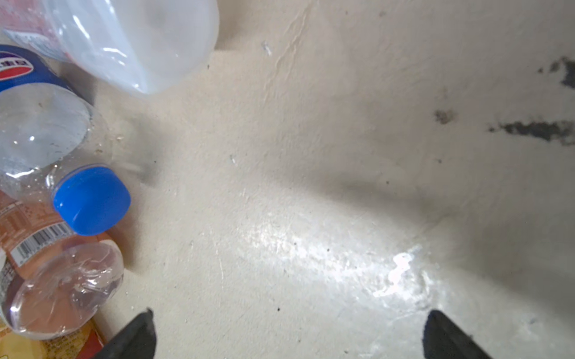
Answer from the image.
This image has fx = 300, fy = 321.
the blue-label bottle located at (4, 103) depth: 0.145 m
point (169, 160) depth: 0.173 m
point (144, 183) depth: 0.186 m
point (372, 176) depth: 0.123 m
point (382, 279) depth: 0.130 m
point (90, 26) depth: 0.091 m
